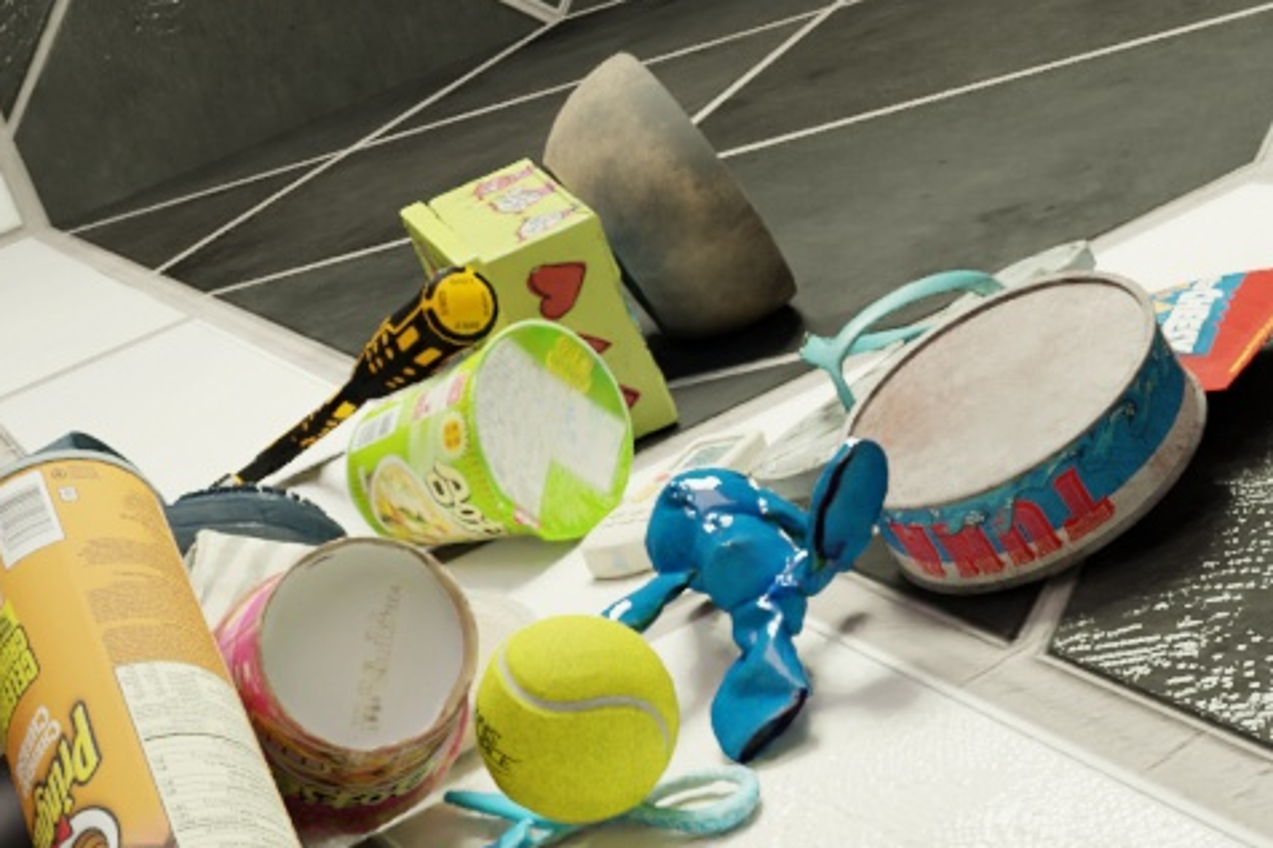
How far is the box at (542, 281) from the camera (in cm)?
127.7
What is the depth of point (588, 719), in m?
0.743
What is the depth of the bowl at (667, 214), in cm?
132.0
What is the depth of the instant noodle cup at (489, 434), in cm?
112.0
